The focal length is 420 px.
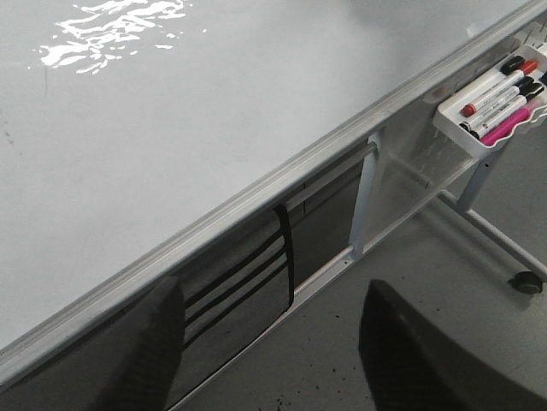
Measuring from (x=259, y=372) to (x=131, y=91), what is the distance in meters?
0.912

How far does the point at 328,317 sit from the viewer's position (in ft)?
3.587

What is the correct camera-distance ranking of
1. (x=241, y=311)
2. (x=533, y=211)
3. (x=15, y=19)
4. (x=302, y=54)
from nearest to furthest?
(x=15, y=19) < (x=302, y=54) < (x=241, y=311) < (x=533, y=211)

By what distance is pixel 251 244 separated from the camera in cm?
43.3

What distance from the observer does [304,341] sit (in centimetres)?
106.2

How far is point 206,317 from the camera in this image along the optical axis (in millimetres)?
466

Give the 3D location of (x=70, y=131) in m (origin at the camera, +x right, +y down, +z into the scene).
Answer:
(-0.121, -0.034, 0.253)

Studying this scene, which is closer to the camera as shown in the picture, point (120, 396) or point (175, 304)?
point (120, 396)

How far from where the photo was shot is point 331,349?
3.436 feet

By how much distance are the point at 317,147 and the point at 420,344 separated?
26.6 cm

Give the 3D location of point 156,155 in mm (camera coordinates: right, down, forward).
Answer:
(-78, -22, 281)

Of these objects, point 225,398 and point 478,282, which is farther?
point 478,282

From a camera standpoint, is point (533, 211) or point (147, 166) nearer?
point (147, 166)

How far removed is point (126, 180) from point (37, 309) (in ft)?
0.318

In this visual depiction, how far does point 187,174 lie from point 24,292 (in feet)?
0.403

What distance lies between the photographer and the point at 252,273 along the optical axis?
0.470 metres

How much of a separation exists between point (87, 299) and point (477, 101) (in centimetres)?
50.8

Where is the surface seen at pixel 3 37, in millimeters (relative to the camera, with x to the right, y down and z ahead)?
(-151, -84, 237)

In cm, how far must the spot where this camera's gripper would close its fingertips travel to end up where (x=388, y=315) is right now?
3.4

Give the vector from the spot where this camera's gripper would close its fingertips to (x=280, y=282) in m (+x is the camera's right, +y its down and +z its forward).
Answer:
(0.009, 0.089, 0.429)

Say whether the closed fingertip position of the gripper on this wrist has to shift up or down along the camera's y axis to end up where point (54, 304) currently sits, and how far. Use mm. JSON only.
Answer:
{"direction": "down", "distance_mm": 41}

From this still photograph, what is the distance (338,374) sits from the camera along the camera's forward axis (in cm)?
101.4

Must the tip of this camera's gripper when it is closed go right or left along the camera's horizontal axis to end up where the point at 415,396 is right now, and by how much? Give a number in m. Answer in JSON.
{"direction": "right", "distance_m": 0.027}

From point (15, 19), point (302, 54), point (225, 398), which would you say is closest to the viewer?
point (15, 19)

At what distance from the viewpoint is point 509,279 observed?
1.125 m

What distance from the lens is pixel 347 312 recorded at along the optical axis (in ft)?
3.599

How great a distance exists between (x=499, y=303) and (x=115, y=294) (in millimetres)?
1081
